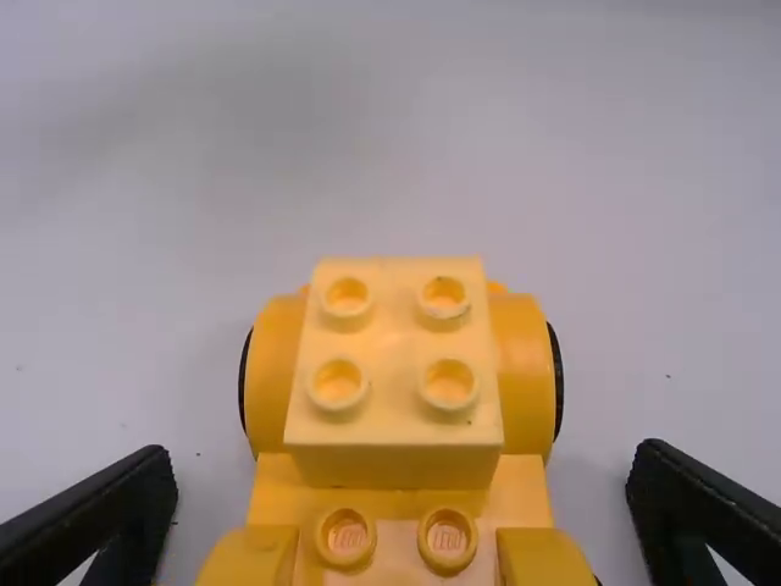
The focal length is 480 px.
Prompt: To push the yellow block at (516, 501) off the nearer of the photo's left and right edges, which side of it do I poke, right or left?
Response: left

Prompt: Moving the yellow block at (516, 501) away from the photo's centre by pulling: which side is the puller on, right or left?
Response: right

